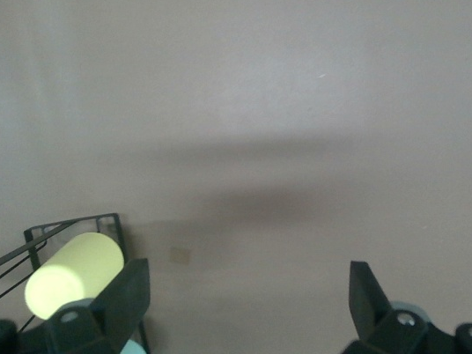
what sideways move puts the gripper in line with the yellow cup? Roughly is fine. left by 8 inches
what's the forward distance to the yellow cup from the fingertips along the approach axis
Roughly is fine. 7 inches
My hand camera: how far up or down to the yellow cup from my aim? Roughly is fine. down by 4 inches
